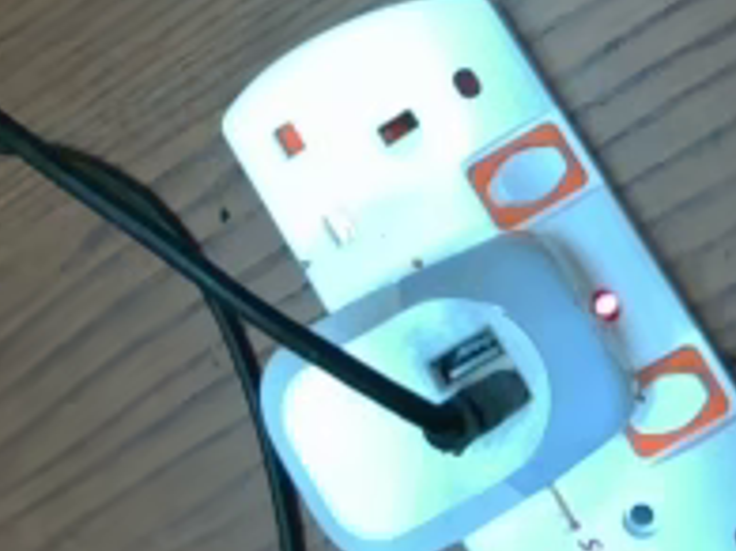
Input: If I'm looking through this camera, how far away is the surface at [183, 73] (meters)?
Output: 0.305 m.
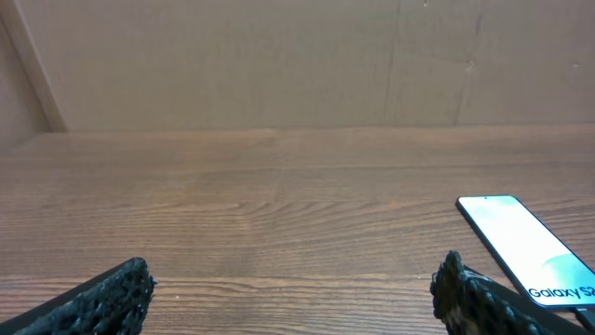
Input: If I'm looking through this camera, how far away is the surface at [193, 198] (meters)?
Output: 0.418 m.
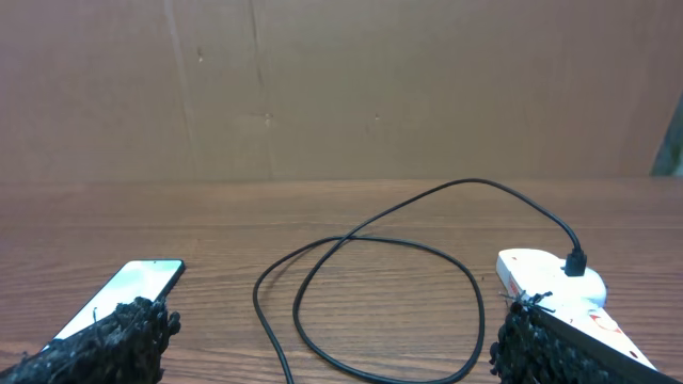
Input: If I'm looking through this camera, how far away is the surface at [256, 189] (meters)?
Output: 0.629 m.
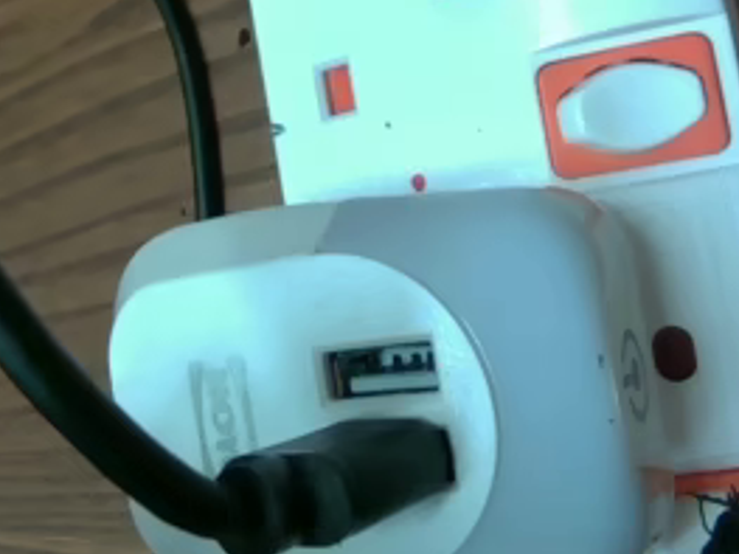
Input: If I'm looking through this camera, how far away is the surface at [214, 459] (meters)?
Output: 0.110 m.
